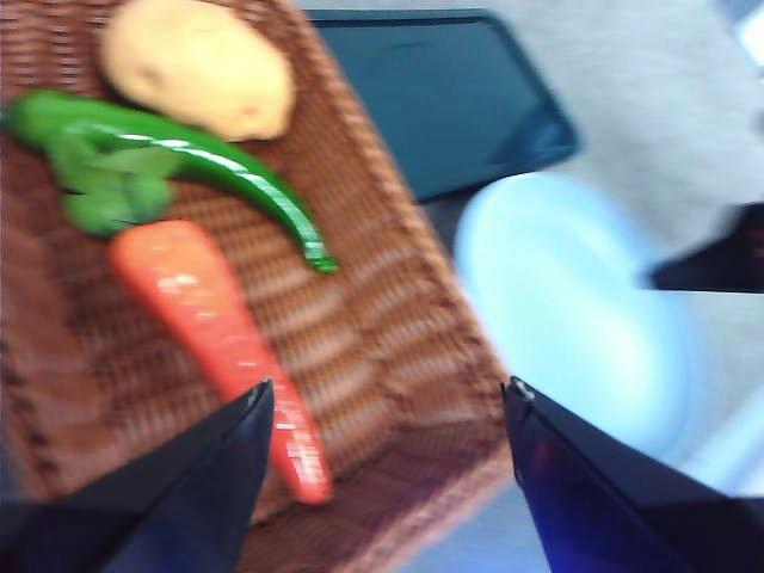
Is 2.4 inches more than the distance from the fingertips to the basket at [394, 324]? no
Does the matte yellow-brown potato at [197, 66] sit on the left-hand side of the gripper in this picture? yes
Robot, how far forward along the tool axis is the matte yellow-brown potato at [197, 66] from your fingertips, in inches? Reply in plain English. Looks like 6.5 inches.
